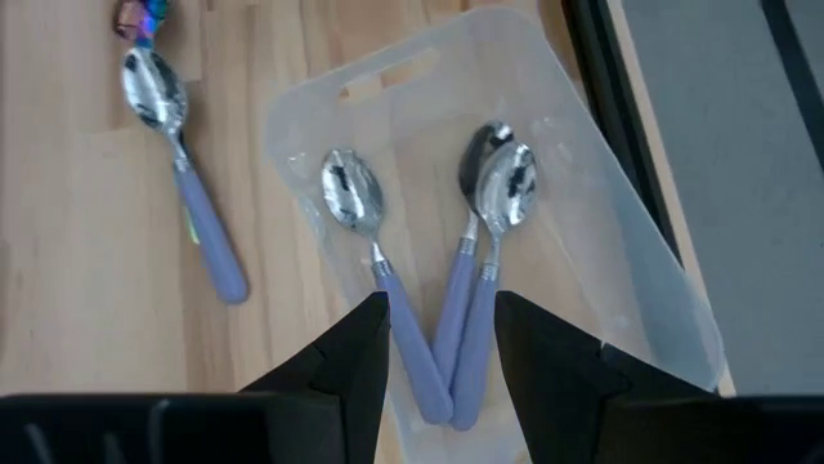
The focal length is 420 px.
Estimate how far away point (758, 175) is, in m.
1.140
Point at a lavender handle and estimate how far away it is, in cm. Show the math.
Pixel: (430, 391)
Endpoints: (380, 261), (442, 422)
Size in the image = sqrt((442 - 380)^2 + (422 - 261)^2) = 173 px
Actual size ≈ 9.7 cm
Depth = focal length * actual size / size in the image = 420 * 9.7 / 173 = 23.5 cm
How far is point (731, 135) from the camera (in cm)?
116.0
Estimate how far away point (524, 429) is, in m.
0.088
